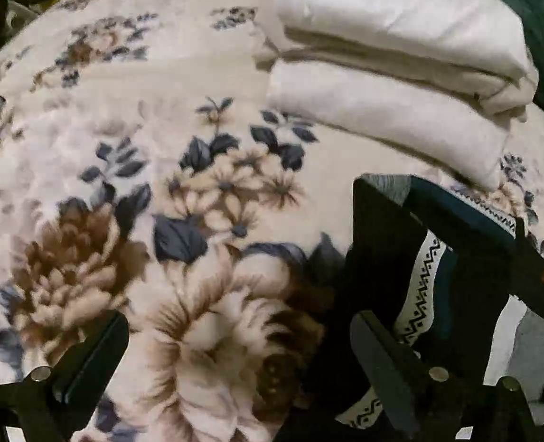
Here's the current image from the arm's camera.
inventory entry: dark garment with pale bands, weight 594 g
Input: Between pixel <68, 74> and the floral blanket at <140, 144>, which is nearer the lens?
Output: floral blanket at <140, 144>
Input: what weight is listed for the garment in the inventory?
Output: 594 g
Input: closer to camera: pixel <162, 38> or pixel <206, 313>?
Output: pixel <206, 313>
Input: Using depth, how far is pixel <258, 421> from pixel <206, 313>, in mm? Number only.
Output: 77
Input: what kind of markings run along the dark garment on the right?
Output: it has pale bands with a small dark repeating pattern on them.
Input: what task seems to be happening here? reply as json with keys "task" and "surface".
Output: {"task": "handling or folding clothes", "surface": "floral fabric"}
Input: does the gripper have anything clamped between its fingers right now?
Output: no, the fingers are spread apart with nothing clamped between them.
